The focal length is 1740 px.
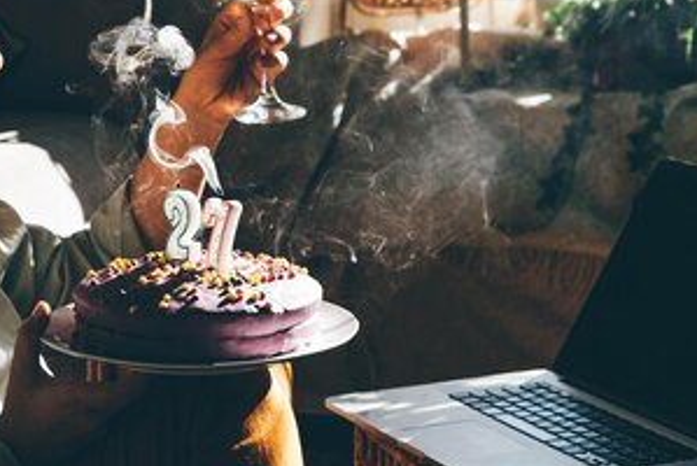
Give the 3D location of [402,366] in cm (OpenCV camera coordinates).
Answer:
(9, 22, 291)

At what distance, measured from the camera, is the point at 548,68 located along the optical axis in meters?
3.01

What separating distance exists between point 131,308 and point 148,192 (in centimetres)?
41

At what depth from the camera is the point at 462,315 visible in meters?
2.86

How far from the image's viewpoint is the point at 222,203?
5.53 ft

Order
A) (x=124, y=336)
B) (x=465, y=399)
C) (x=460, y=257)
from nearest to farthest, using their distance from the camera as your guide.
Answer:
(x=124, y=336) → (x=465, y=399) → (x=460, y=257)

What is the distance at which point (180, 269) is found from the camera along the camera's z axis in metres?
1.62

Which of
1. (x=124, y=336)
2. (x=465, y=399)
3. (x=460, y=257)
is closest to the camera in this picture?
(x=124, y=336)

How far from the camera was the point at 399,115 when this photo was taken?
2873 millimetres

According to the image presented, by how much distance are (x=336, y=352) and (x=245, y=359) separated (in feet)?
4.66

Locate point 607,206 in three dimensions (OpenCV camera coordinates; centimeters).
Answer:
(41, -4, 279)

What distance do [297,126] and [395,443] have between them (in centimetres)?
122

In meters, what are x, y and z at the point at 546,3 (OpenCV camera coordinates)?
(0.37, -0.43, 3.30)

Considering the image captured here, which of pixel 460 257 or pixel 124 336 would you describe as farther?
pixel 460 257

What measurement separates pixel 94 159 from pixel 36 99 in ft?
0.81

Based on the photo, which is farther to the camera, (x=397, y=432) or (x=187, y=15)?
(x=187, y=15)

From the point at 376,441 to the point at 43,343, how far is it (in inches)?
15.0

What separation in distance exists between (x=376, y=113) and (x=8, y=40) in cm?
66

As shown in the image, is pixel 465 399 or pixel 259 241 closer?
pixel 465 399

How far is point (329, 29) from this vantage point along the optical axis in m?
3.42

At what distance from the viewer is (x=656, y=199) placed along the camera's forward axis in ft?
5.97

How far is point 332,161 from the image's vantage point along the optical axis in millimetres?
2839

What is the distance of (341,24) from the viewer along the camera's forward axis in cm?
341
